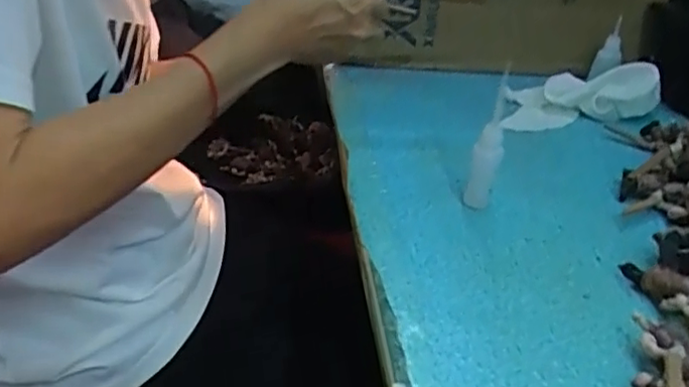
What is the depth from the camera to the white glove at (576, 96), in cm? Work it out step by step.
Edge pixels: (499, 121), (660, 96)
Real size across the line of sight ≈ 16.3 cm
Size in pixels = √((660 - 499)² + (121 - 96)²) = 163 px
Focal length ≈ 650 px
Depth = focal length · real size / size in pixels = 650 · 16.3 / 163 = 65.0 cm
